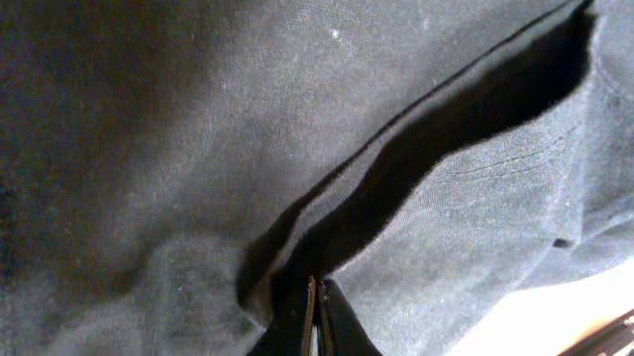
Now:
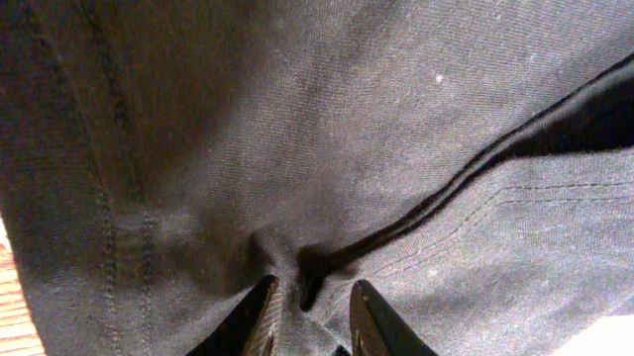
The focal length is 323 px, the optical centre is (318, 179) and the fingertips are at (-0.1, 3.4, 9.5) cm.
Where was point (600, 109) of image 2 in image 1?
[498, 80]
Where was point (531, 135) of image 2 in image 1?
[441, 103]
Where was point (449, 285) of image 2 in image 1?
[377, 261]
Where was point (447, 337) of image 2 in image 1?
[375, 314]
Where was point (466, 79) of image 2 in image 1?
[362, 37]
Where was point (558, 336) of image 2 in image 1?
[481, 308]
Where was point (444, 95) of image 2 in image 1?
[343, 53]
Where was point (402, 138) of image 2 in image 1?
[305, 99]
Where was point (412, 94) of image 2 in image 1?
[310, 50]
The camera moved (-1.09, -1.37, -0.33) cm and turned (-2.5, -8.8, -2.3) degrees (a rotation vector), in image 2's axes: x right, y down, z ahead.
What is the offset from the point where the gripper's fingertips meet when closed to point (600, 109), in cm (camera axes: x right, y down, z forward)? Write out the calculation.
Match in image 1: (498, 80)
Lens distortion: small
Without the rotation = (498, 80) rotated by (2.5, 8.8, 2.3) degrees = (578, 62)
Parallax in y = 62 - 109 = -47 px
Pixels from centre = 62 - 179 = -117 px
Depth = (focal length * move down - pixels from centre * move ahead) / parallax = (323 * (-1.37) - (-117) * (-0.33)) / (-47) = (-442.51 - 38.61) / (-47) = -481.12 / (-47) = 10.2 cm
Right of the camera = (x - centre x) * depth / focal length = (600 - 318) * 10.2 / 323 = 8.9 cm
Down from the camera = (y - centre y) * depth / focal length = (109 - 179) * 10.2 / 323 = -2.2 cm
Offset = (right, down, depth) - fingertips = (8.9, -2.2, 10.2) - (-0.1, 3.4, 9.5) = (9.0, -5.6, 0.7) cm
Would the fingertips close on that exact spot? no
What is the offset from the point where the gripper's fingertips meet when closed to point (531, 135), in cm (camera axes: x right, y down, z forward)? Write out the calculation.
Match in image 1: (441, 103)
Lens distortion: small
Without the rotation = (441, 103) rotated by (2.5, 8.8, 2.3) degrees = (507, 88)
Parallax in y = 88 - 135 = -47 px
Pixels from centre = 88 - 179 = -91 px
Depth = (focal length * move down - pixels from centre * move ahead) / parallax = (323 * (-1.37) - (-91) * (-0.33)) / (-47) = (-442.51 - 30.03) / (-47) = -472.54 / (-47) = 10.1 cm
Right of the camera = (x - centre x) * depth / focal length = (531 - 318) * 10.1 / 323 = 6.7 cm
Down from the camera = (y - centre y) * depth / focal length = (135 - 179) * 10.1 / 323 = -1.4 cm
Offset = (right, down, depth) - fingertips = (6.7, -1.4, 10.1) - (-0.1, 3.4, 9.5) = (6.8, -4.8, 0.6) cm
Would the fingertips close on that exact spot? no
